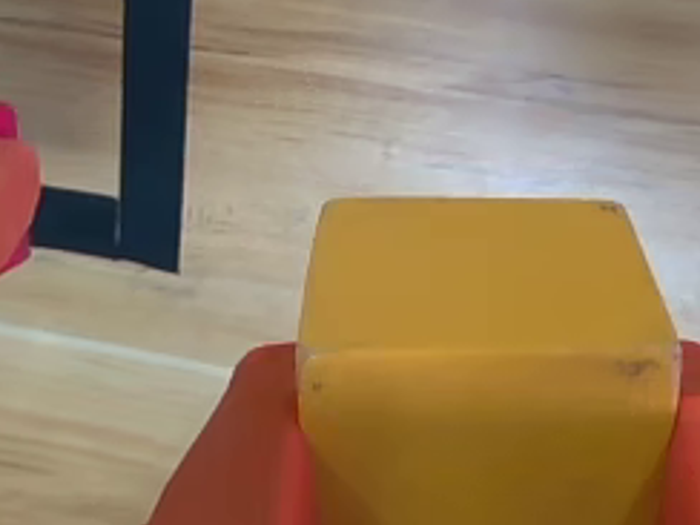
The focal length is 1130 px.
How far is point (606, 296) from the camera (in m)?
0.128
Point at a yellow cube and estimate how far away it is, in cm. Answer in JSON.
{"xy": [483, 345], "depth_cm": 12.1}
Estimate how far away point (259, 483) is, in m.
0.114
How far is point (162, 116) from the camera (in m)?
0.323
